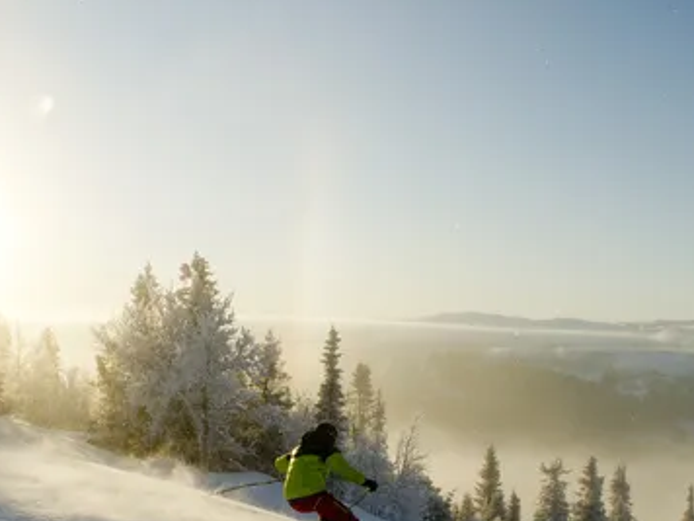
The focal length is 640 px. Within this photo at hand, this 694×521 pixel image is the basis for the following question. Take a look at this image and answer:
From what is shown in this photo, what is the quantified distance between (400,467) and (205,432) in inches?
512

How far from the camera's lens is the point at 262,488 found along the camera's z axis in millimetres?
26825

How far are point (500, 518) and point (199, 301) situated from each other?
44860 mm

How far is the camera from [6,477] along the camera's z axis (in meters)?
7.81

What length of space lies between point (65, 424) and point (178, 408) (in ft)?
105

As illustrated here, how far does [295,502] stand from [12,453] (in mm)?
5698

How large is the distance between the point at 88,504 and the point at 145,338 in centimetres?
2958

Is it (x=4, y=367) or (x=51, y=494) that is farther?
(x=4, y=367)

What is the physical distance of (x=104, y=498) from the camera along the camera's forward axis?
7.48 metres

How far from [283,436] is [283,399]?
12.5 ft

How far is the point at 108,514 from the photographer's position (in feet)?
21.3

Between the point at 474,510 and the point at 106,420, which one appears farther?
the point at 474,510

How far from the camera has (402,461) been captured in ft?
133

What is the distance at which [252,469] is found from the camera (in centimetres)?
3728

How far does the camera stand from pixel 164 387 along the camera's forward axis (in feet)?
112

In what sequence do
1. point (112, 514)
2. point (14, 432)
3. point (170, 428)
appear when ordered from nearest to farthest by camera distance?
point (112, 514)
point (14, 432)
point (170, 428)

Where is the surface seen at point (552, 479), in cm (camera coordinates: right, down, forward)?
(1852, 2003, 5810)

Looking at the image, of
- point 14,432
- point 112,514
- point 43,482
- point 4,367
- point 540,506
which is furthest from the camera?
point 540,506

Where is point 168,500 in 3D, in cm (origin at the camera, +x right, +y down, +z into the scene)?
(-249, 336, 861)

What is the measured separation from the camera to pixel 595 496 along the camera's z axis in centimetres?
5900

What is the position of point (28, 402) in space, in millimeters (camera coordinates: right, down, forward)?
(-30058, 13567, 58066)

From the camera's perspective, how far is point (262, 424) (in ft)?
125
